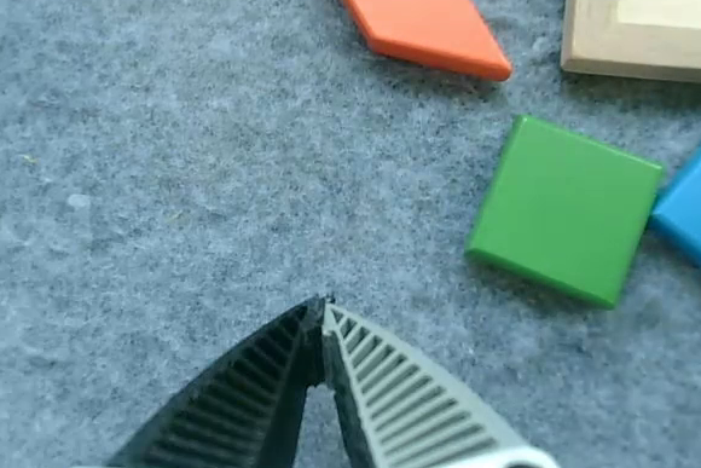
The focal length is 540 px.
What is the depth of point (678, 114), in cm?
13.4
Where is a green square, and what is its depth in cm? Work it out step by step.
Pixel: (566, 209)
Edge pixels: (491, 182), (638, 239)
Apparent size = sqrt((638 - 491)^2 + (239 - 182)^2) = 158 px
Real size ≈ 3.5 cm
Depth = focal length * real size / apparent size = 540 * 3.5 / 158 = 12.0 cm
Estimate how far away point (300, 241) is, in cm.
13.8
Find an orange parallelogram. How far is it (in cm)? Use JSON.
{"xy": [407, 4], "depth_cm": 13.1}
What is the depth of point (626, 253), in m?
0.123
